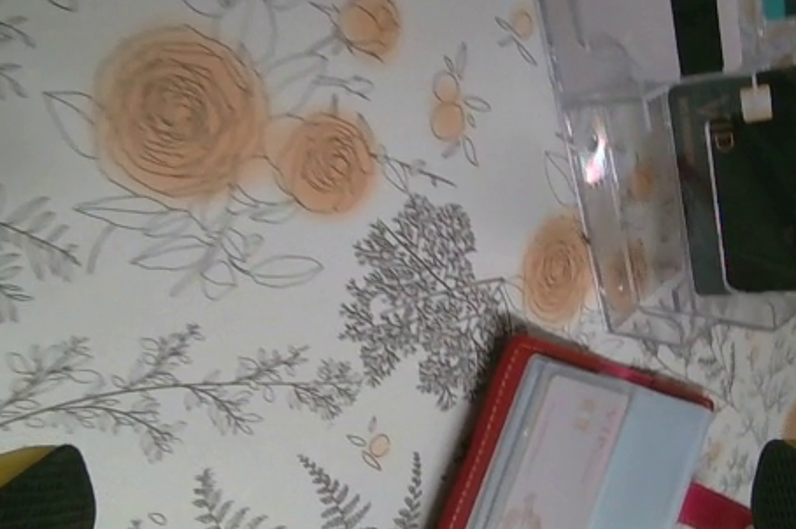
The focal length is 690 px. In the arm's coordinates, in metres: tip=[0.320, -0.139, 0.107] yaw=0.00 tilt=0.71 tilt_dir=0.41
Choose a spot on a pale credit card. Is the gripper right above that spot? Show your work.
Pale credit card: pixel (560, 496)
Where the gripper would land: (180, 314)
Gap right in the picture ~ 0.130 m
Gap up in the picture ~ -0.096 m
Picture right, in the arm's axes = (cos(yaw), sin(yaw)) = (cos(0.00), sin(0.00)) = (1.000, 0.000)
Picture up, in the arm's axes = (-sin(yaw), cos(yaw)) = (0.000, 1.000)
Move = gap right * picture right + gap up * picture up = 0.130 * (1.000, 0.000) + (-0.096) * (0.000, 1.000) = (0.130, -0.096) m
Target = tip + move = (0.320, -0.139) + (0.130, -0.096) = (0.450, -0.235) m
Length of the move = sqrt(0.130**2 + (-0.096)**2) = 0.162 m
Lined up (within 0.02 m)? 0.162 >= 0.02, so no
